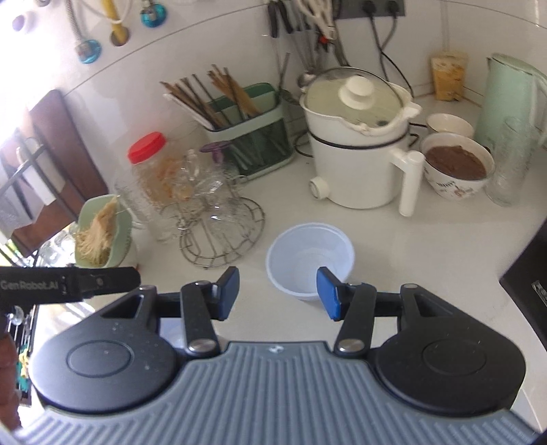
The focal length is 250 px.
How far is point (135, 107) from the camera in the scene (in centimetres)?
45.1

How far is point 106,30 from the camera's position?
12.71 inches

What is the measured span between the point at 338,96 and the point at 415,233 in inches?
9.82

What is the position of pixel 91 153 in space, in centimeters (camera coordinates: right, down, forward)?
(-44.2, -13.1, 46.3)

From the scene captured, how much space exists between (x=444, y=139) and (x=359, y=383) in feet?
1.69

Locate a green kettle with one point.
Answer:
(509, 102)

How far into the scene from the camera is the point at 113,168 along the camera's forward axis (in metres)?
0.51

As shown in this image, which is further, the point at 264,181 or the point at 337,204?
the point at 264,181

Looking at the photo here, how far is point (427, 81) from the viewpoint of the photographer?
25.77 inches

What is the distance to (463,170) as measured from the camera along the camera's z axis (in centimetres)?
35.9

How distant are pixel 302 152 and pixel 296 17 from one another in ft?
1.02

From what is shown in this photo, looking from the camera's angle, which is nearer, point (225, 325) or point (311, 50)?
point (225, 325)

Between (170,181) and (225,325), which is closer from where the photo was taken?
(225,325)

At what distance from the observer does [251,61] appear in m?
0.48

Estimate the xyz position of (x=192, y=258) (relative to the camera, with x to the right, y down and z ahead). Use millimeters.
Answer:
(-156, 88, 429)

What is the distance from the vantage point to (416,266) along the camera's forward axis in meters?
0.32

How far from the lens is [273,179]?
0.54 metres

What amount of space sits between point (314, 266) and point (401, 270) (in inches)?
5.17
